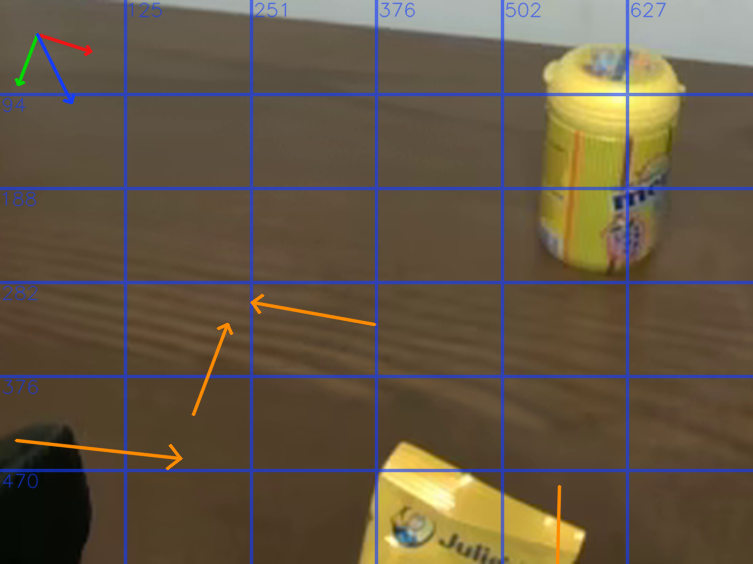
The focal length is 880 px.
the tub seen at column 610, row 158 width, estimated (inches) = 2
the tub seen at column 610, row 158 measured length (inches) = 4
